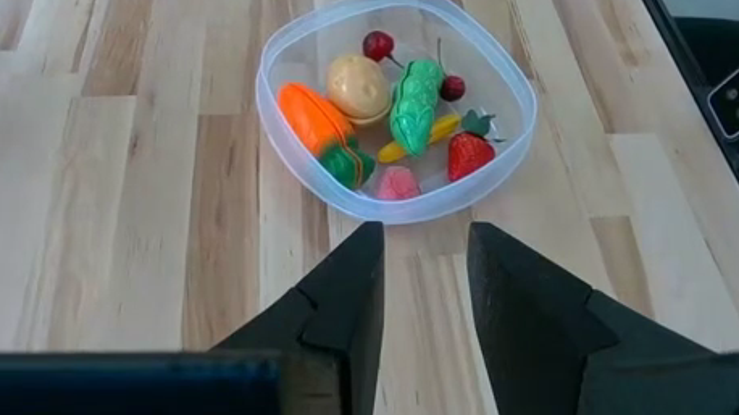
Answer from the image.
If the orange carrot is towed to the left on screen, is it being pulled toward the strawberry @ [468, 154]? -> No
If a reach ended at the strawberry @ [468, 154] instead of the orange carrot, which way must the arm go to fix it, left or right? -> Left
